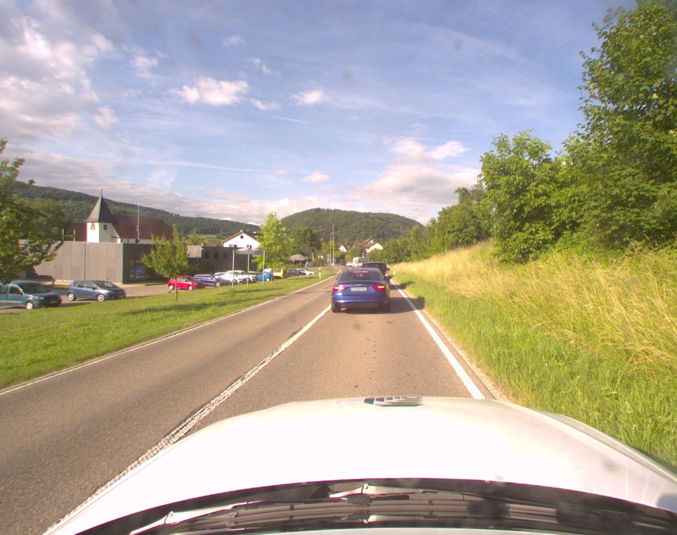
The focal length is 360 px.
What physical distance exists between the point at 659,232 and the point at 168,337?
1263 centimetres

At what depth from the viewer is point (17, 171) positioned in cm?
1323

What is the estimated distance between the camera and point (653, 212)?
759 cm

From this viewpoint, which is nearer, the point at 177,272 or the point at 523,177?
the point at 523,177

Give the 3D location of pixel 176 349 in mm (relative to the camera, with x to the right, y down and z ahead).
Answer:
(-2931, 1485, 7132)

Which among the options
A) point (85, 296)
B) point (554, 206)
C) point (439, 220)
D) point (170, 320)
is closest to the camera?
point (170, 320)

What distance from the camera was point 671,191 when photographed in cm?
740

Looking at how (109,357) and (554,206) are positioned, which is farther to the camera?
(554,206)

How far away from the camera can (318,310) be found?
12026 millimetres

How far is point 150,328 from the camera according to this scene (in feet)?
33.4

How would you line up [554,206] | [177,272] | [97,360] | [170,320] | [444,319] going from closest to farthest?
[97,360] < [444,319] < [170,320] < [554,206] < [177,272]

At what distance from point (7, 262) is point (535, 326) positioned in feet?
52.0

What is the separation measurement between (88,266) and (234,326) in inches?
1899

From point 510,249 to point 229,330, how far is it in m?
14.2

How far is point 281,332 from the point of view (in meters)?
8.28

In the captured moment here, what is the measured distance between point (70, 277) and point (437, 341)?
55.3m

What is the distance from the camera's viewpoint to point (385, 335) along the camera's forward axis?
7483 millimetres

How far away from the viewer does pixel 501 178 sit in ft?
45.6

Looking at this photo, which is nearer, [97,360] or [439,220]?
[97,360]

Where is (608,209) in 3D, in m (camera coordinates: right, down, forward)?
(8.46, -1.78, 10.07)

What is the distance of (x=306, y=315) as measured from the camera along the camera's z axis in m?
10.9

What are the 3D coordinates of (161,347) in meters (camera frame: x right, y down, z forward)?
(-3.25, 1.48, 7.29)

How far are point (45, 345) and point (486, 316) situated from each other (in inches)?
403
